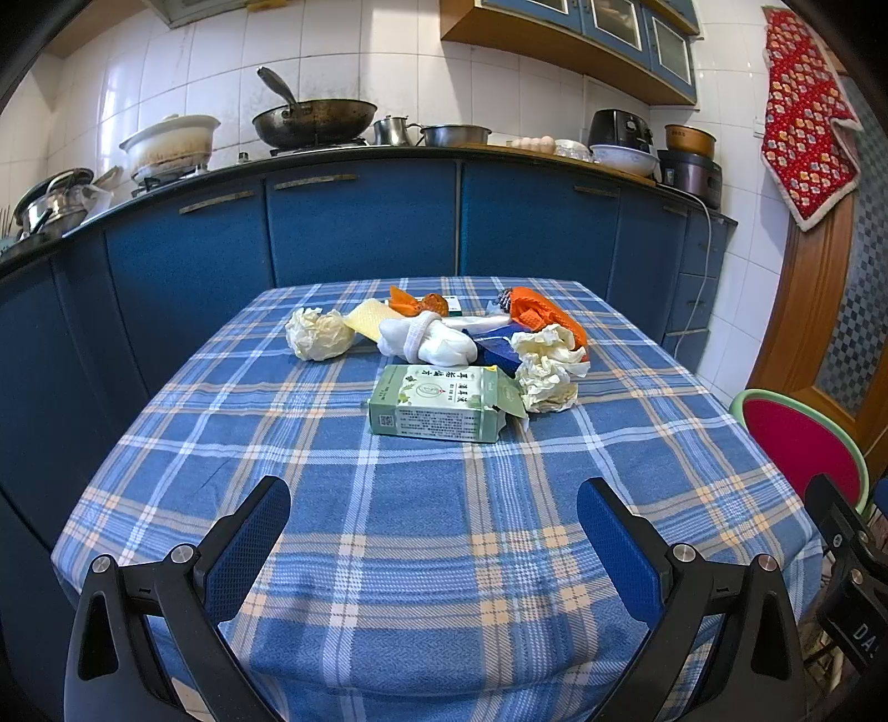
### Before I go further, how long is the green cardboard carton near [442, 403]?
[a] 4.1 inches
[b] 7.9 inches
[a]

### What distance is the plaid tablecloth near [417, 556] from the camera at?
[a] 6.1 inches
[b] 3.7 inches
[a]

### how far away is the green cardboard carton near [442, 403] from the camera in this shot
[a] 49.2 inches
[b] 15.5 inches
[c] 27.6 inches
[d] 8.7 inches
[d]

